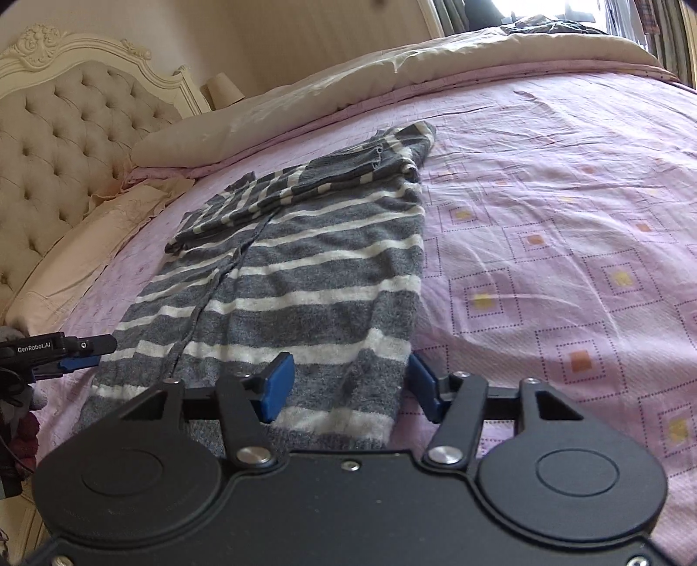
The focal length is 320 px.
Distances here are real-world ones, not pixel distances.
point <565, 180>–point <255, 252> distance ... 264 millimetres.
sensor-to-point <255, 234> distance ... 304 millimetres.
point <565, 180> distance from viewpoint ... 202 millimetres.
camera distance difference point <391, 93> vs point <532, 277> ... 524 millimetres.
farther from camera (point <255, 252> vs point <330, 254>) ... Point <255, 252>.
